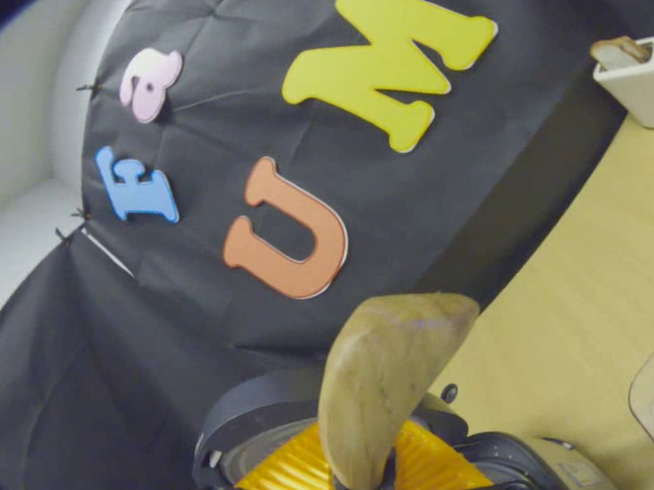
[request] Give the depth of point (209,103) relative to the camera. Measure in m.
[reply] 0.651m
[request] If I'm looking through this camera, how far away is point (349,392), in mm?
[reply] 75mm
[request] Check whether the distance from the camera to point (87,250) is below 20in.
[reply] No
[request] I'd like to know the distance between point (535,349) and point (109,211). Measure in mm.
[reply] 1209mm
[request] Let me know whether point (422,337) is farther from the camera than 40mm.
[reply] Yes
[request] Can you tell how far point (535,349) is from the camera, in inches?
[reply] 17.4in
